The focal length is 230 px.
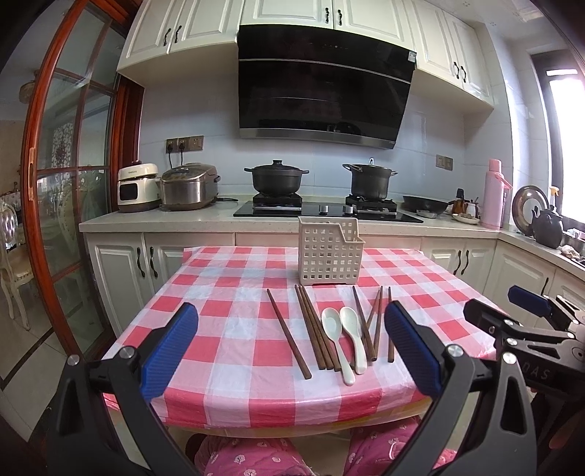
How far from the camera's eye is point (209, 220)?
74.4 centimetres

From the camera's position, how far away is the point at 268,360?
0.291m

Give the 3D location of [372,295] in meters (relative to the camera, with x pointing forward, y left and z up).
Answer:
(0.475, -0.181, -0.121)

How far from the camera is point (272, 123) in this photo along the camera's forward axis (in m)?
1.089

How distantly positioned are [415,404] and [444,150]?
1683 mm

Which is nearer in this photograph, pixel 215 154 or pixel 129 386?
pixel 129 386

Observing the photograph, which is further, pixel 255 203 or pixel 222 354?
pixel 255 203

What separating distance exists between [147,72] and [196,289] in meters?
1.325

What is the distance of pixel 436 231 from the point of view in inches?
31.77

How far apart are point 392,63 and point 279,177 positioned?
866 mm

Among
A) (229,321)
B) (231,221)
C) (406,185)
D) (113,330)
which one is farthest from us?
(406,185)

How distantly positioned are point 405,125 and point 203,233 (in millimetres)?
1397

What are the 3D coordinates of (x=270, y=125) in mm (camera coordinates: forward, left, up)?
(1097, 115, 617)

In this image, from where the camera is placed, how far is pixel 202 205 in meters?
0.987

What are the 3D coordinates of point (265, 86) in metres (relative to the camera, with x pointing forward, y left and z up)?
(0.931, 0.127, 0.765)

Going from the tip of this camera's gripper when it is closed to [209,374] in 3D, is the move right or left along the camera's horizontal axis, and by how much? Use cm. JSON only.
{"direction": "left", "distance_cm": 11.1}

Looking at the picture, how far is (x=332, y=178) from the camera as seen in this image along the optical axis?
1.322 m

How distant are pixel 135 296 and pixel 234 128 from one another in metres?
1.055

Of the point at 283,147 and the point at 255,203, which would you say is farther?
the point at 283,147

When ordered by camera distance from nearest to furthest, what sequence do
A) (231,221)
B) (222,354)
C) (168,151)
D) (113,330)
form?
(222,354)
(231,221)
(113,330)
(168,151)

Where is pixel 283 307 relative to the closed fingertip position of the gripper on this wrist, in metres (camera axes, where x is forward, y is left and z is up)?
(0.297, 0.016, -0.095)

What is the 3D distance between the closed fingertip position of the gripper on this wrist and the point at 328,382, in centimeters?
20.0

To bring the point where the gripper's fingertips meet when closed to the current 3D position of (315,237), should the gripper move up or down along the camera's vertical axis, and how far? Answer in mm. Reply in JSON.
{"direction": "up", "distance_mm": 42}

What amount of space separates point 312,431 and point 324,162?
4.269ft

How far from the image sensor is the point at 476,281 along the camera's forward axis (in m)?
0.939

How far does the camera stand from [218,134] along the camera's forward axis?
3.933 ft

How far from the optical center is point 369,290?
498mm
